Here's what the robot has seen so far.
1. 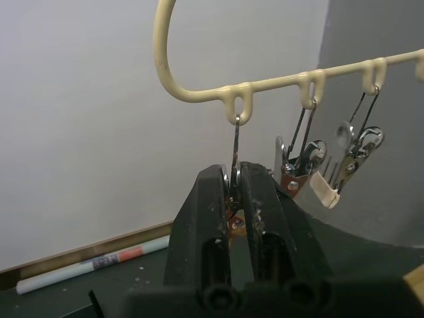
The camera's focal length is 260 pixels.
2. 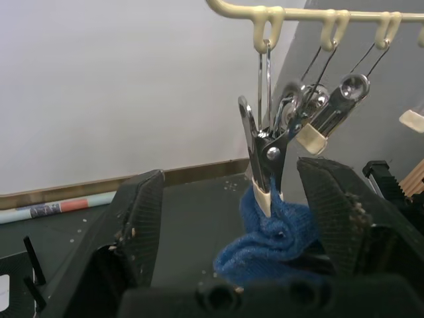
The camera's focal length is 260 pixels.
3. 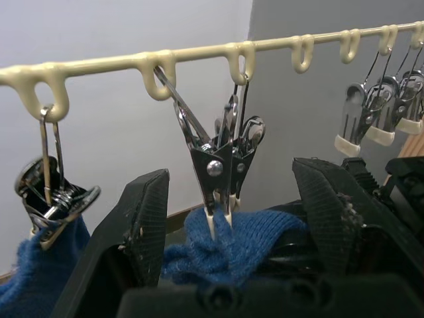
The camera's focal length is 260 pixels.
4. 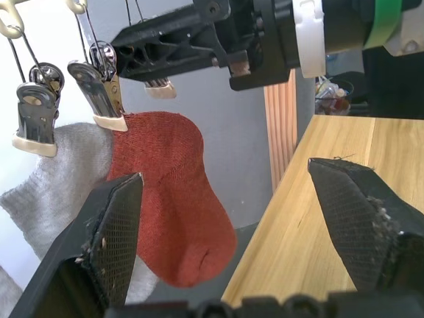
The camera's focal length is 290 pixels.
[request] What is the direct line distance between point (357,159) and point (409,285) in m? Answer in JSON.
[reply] {"value_m": 0.378}
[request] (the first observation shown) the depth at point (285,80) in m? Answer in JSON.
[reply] {"value_m": 0.136}
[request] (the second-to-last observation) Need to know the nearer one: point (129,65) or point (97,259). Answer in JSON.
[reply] {"value": "point (97,259)"}
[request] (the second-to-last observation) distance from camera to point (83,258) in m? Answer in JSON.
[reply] {"value_m": 0.062}
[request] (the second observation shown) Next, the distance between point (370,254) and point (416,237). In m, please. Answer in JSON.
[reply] {"value_m": 0.011}
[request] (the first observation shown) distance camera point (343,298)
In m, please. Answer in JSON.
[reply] {"value_m": 0.046}
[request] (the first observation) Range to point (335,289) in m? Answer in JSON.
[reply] {"value_m": 0.047}
